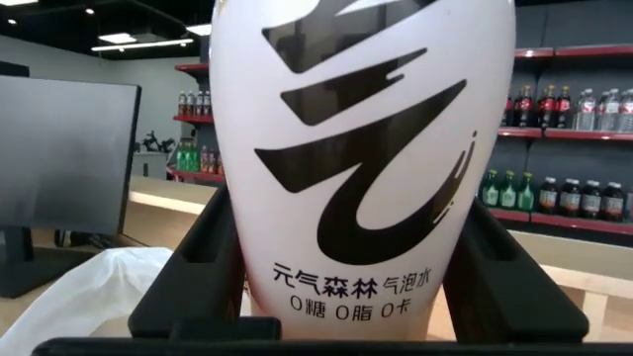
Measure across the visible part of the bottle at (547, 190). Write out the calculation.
Real span: about 17.1 cm
Edge pixels: (546, 213), (549, 177)
Apparent span = sqrt((549 - 546)^2 + (213 - 177)^2) = 36 px
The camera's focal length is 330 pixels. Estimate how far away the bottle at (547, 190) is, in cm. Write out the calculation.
Distance = focal length * real span / apparent span = 330 * 17.1 / 36 = 156.8 cm
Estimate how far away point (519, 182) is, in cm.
163.4
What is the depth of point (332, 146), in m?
0.059
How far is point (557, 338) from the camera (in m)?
0.063
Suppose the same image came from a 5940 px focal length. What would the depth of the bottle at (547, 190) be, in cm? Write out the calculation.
Distance = focal length * real span / apparent span = 5940 * 17.1 / 36 = 2821.5 cm
